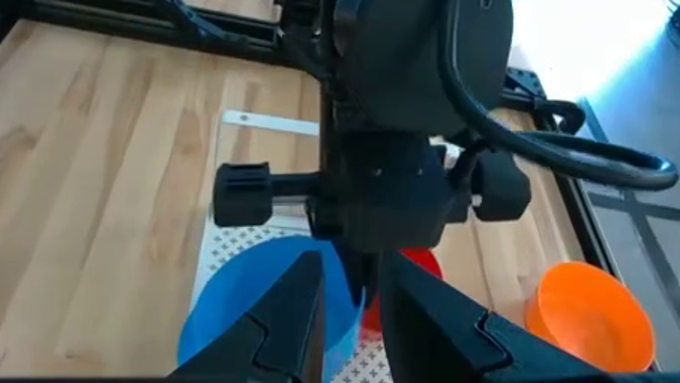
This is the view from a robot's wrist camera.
nearer the camera, point (189, 283) or point (78, 141):
point (189, 283)
depth at point (98, 215) (m):
0.461
point (679, 95) vs point (56, 305) nearer camera:
point (56, 305)
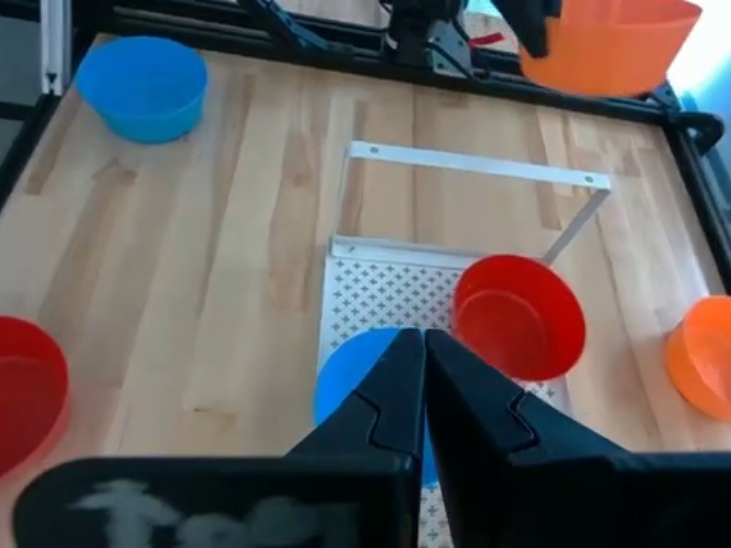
nearer the camera, point (632, 212) or point (204, 326):
point (204, 326)
depth at point (265, 63) (m):
0.596
point (224, 363) vs point (687, 172) nearer camera:
point (224, 363)
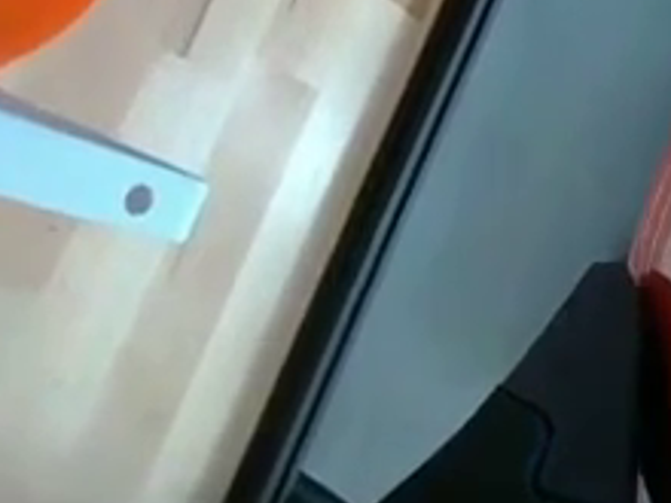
depth at point (425, 59) (m):
0.493
